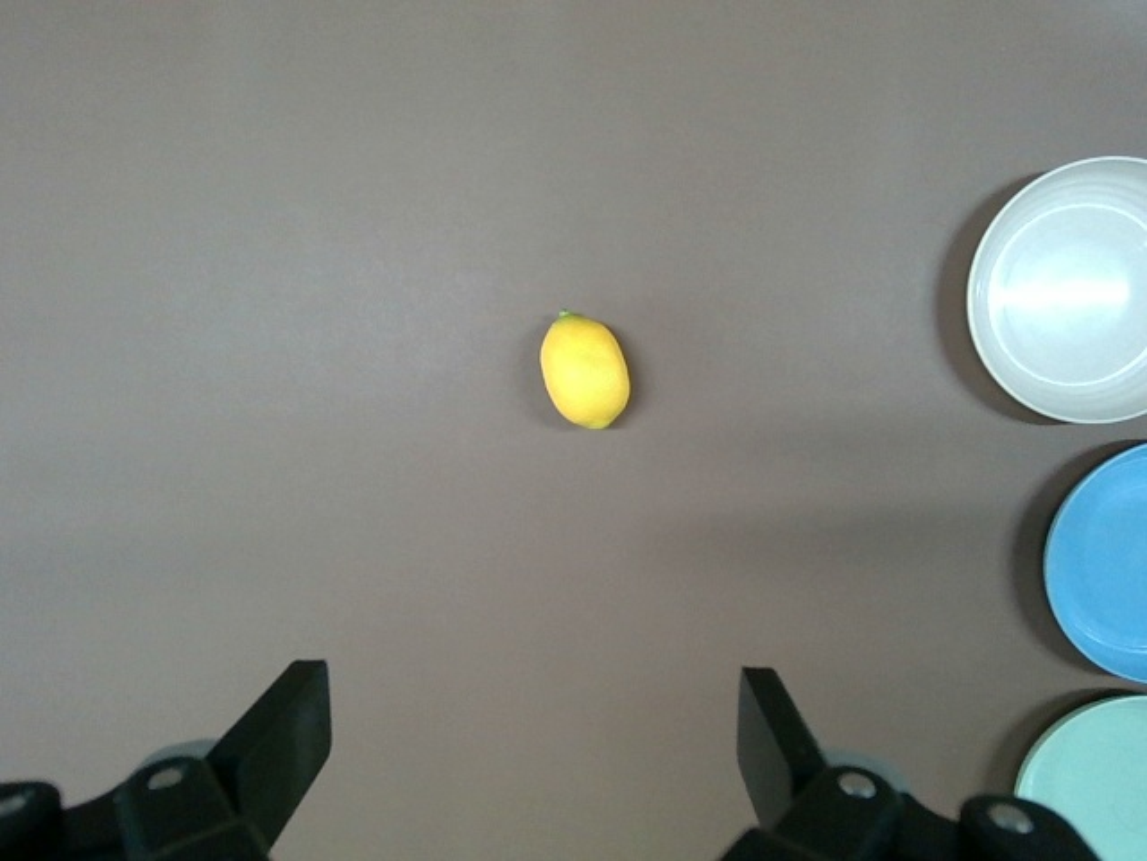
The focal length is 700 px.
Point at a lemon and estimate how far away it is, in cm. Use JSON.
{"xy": [583, 363], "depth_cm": 50.2}
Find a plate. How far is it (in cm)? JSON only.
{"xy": [1058, 282], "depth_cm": 53.1}
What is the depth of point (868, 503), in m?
0.565
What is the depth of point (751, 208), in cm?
54.3
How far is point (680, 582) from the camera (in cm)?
57.8
